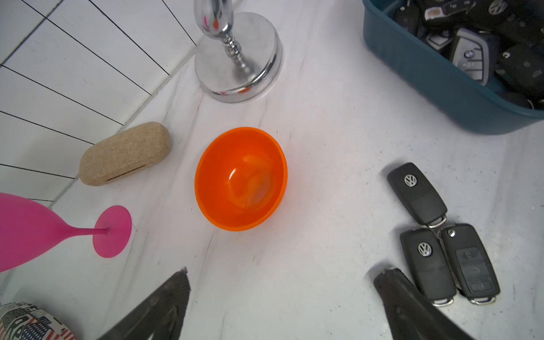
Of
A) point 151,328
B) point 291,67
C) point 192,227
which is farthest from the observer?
point 291,67

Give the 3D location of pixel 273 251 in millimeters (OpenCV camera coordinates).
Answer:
(-7, 95, 237)

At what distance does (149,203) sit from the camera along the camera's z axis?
291 mm

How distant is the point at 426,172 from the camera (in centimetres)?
22.1

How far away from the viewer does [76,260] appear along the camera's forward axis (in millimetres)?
296

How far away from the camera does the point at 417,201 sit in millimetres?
202

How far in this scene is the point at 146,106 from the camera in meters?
0.341

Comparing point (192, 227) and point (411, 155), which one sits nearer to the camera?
point (411, 155)

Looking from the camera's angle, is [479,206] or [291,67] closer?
[479,206]

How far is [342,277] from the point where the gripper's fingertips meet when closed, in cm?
15.2

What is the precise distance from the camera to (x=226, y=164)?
25.3 centimetres

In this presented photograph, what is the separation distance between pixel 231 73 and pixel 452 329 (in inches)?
12.72

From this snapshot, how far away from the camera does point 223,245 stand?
0.827 ft

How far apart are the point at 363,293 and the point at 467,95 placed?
214mm

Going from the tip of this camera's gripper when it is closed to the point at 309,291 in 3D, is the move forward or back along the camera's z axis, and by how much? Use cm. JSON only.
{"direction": "forward", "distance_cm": 12.3}

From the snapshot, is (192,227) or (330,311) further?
(192,227)

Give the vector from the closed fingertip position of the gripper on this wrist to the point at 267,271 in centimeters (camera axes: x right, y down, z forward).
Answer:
(-1.5, 6.6, 13.8)

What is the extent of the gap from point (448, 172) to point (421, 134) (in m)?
0.050

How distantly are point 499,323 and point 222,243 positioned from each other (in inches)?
11.65

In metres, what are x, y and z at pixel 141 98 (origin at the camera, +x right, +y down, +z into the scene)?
(-0.260, -0.127, 0.359)

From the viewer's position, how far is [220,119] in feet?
0.980

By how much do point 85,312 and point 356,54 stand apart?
521 millimetres

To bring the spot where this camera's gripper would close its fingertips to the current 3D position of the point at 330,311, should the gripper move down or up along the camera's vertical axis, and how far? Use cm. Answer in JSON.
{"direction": "down", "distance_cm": 9.5}

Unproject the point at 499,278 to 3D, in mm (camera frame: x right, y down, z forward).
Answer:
(217, 100, 187)

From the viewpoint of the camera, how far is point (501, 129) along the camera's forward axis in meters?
0.184

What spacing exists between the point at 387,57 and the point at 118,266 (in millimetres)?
460

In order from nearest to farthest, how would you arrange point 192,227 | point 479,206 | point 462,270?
point 462,270
point 479,206
point 192,227
